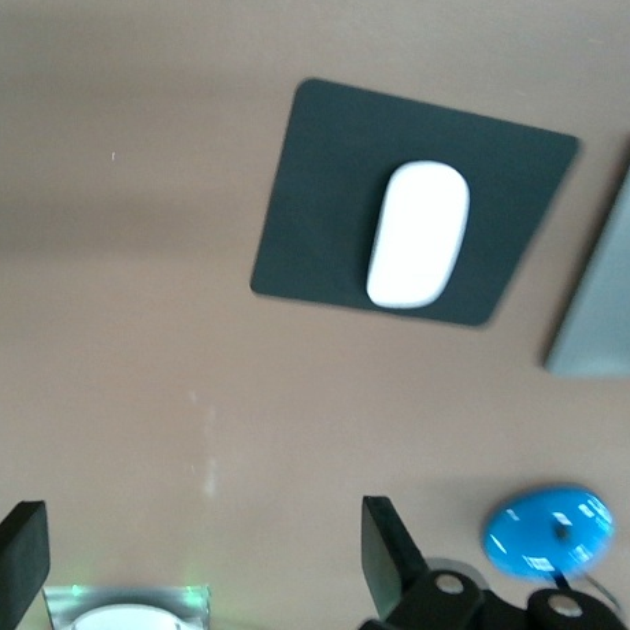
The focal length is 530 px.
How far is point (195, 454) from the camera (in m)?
0.510
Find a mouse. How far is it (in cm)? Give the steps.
Location: (423, 211)
Edges: (404, 307), (434, 162)
Apparent size = sqrt((434 - 404)^2 + (307 - 162)^2) = 148 px
True size: about 11.1 cm
Distance = focal length * true size / apparent size = 530 * 11.1 / 148 = 39.8 cm
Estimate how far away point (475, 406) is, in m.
0.497
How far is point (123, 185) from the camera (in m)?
0.366
